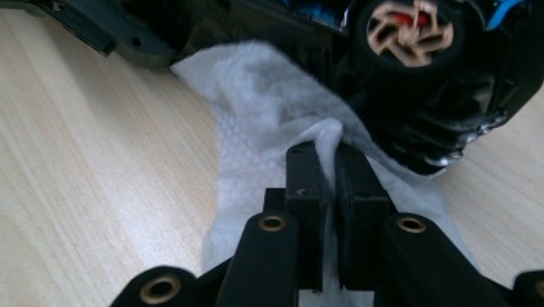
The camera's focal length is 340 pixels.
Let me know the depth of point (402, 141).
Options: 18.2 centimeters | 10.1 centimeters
10.1 centimeters
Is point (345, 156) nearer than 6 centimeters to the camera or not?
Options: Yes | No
No
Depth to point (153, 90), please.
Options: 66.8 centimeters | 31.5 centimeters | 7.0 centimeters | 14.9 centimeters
14.9 centimeters
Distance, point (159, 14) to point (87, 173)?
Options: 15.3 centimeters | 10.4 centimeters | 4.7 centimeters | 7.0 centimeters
7.0 centimeters
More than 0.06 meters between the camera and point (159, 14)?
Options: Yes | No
Yes
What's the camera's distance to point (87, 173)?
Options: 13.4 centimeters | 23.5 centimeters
13.4 centimeters
